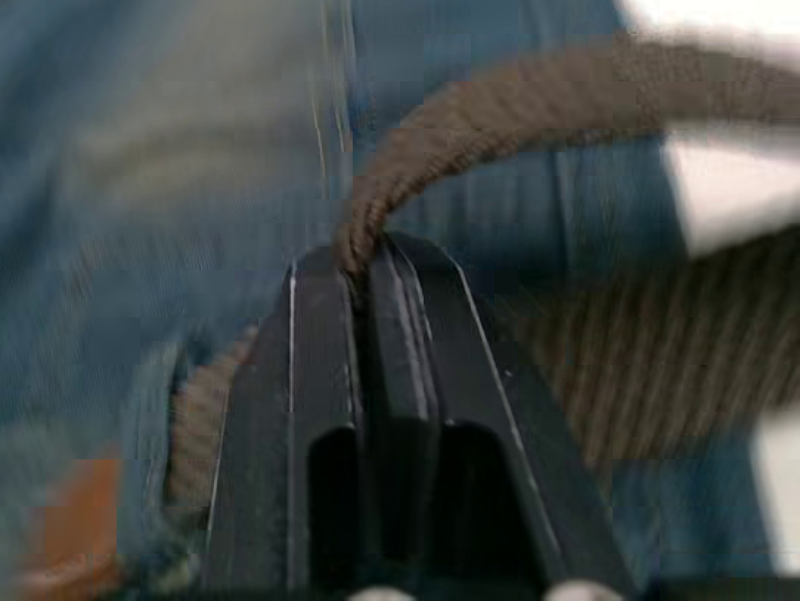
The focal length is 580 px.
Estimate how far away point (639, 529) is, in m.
0.101
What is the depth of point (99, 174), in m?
0.209
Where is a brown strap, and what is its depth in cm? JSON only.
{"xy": [507, 114], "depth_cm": 7.5}
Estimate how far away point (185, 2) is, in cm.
26.1
